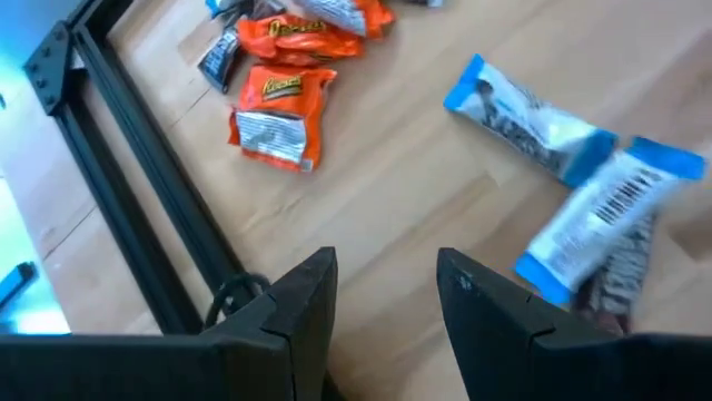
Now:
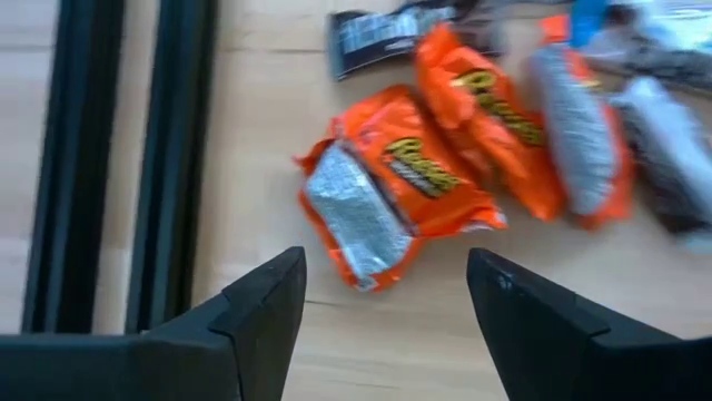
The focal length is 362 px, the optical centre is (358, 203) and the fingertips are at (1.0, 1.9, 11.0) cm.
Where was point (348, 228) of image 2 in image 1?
[273, 143]
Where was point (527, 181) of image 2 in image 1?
[328, 45]
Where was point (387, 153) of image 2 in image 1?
[264, 95]
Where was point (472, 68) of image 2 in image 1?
[268, 24]
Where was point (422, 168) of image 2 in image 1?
[282, 85]
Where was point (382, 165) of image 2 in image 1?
[266, 102]
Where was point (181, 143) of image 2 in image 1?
[175, 181]
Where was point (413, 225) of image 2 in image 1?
[300, 115]
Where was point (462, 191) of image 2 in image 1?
[306, 78]
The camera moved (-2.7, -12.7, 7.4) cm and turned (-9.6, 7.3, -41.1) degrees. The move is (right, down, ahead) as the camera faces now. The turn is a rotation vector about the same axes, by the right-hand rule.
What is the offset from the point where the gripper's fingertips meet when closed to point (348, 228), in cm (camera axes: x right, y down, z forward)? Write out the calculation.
Match in image 1: (273, 143)
Lens distortion: small
With the camera's turn undone = (273, 143) rotated by (9.6, -7.3, 41.1) degrees = (309, 18)
Disparity in y = 18 - 228 = -210 px
Pixels from centre = 18 - 203 = -185 px
Depth = (focal length × move down - pixels from centre × move ahead) / disparity = (362 × (-12.7) - (-185) × 7.4) / (-210) = (-4597.4 - (-1369)) / (-210) = -3228.4 / (-210) = 15.4 cm
Right of the camera = (x - centre x) × depth / focal length = (348 - 358) × 15.4 / 362 = -0.4 cm
Down from the camera = (y - centre y) × depth / focal length = (228 - 203) × 15.4 / 362 = 1.1 cm
Offset = (right, down, depth) - fingertips = (-0.4, 1.1, 15.4) - (1.0, 1.9, 11.0) = (-1.4, -0.8, 4.4) cm
If I closed now, would that point be between the fingertips? no
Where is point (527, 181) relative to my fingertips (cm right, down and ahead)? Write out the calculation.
Match in image 1: (328, 45)
Lens distortion: small
With the camera's turn undone = (328, 45) rotated by (9.6, -7.3, 41.1) degrees = (425, -23)
Disparity in y = -23 - 181 = -204 px
Pixels from centre = -23 - 203 = -226 px
Depth = (focal length × move down - pixels from centre × move ahead) / disparity = (362 × (-12.7) - (-226) × 7.4) / (-204) = (-4597.4 - (-1672.4)) / (-204) = -2925 / (-204) = 14.3 cm
Right of the camera = (x - centre x) × depth / focal length = (527 - 358) × 14.3 / 362 = 6.7 cm
Down from the camera = (y - centre y) × depth / focal length = (181 - 203) × 14.3 / 362 = -0.9 cm
Offset = (right, down, depth) - fingertips = (6.7, -0.9, 14.3) - (1.0, 1.9, 11.0) = (5.7, -2.8, 3.3) cm
If I closed now, would that point be between the fingertips? no
